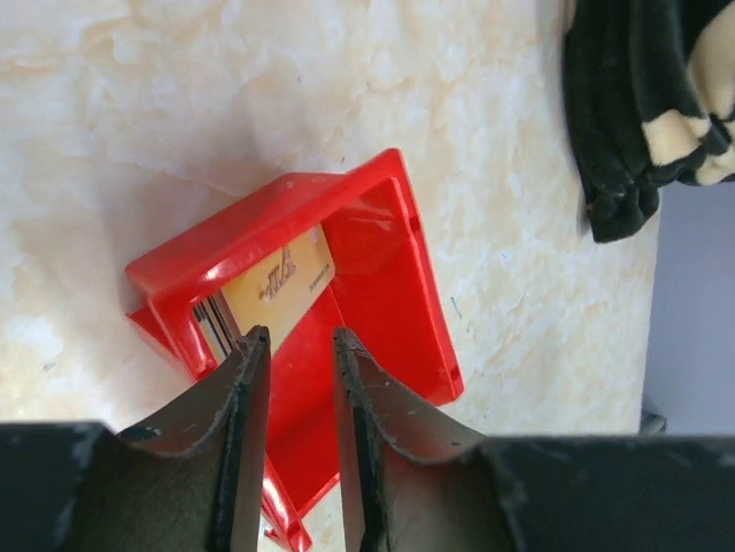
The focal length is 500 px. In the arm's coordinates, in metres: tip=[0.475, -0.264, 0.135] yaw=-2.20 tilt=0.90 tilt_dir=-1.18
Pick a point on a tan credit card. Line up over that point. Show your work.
Tan credit card: at (267, 298)
Going straight down, the gripper lands at: (224, 309)
Error right in the picture ≈ 0.028 m
Error up in the picture ≈ -0.001 m
Picture right, in the arm's axes = (cos(yaw), sin(yaw)) = (cos(-2.20), sin(-2.20)) = (-0.589, -0.808)
Picture up, in the arm's axes = (-sin(yaw), cos(yaw)) = (0.808, -0.589)
Move = error right · picture right + error up · picture up = 0.028 · (-0.589, -0.808) + (-0.001) · (0.808, -0.589) = (-0.017, -0.022) m
Goal = tip + move = (0.475, -0.264) + (-0.017, -0.022) = (0.458, -0.286) m
Distance to move = √((-0.017)² + (-0.022)²) = 0.028 m
Lined up already (within 0.02 m)? 0.028 ≥ 0.02, so no
